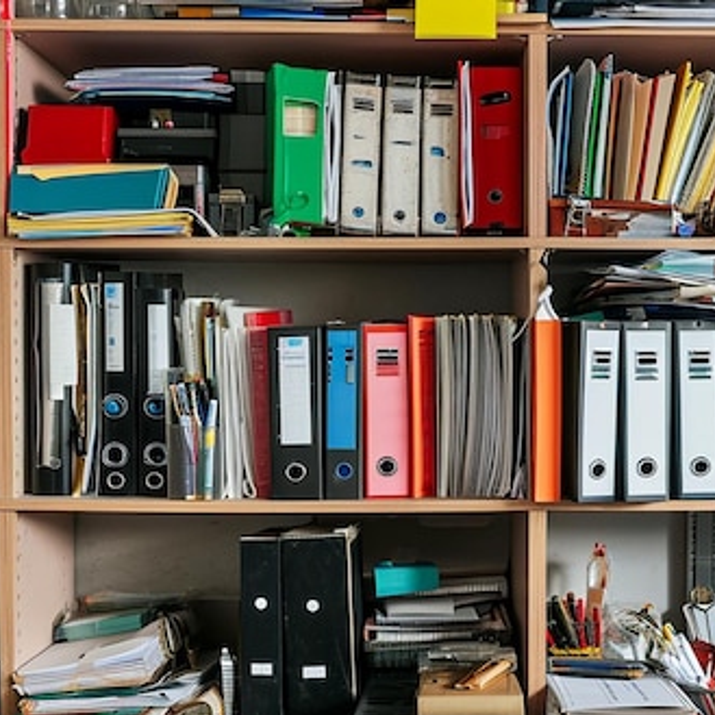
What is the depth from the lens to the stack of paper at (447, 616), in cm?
179.4
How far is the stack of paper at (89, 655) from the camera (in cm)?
167.8
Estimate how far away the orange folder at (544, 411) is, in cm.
164.0
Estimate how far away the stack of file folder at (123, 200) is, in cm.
166.4
